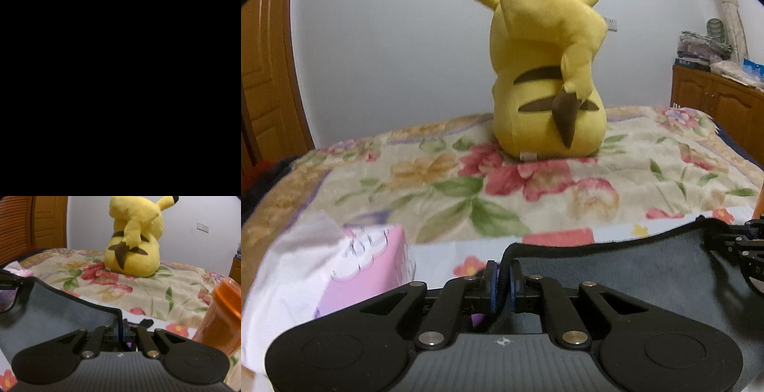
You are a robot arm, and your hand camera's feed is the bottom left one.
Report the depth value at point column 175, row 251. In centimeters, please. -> approximately 118.8 centimeters
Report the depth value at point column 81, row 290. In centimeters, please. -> approximately 32.6 centimeters
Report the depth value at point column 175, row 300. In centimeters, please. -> approximately 31.3 centimeters
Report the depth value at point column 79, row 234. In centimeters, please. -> approximately 145.1 centimeters
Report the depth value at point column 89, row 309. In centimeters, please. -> approximately 16.8 centimeters
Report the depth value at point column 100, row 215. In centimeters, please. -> approximately 121.5 centimeters
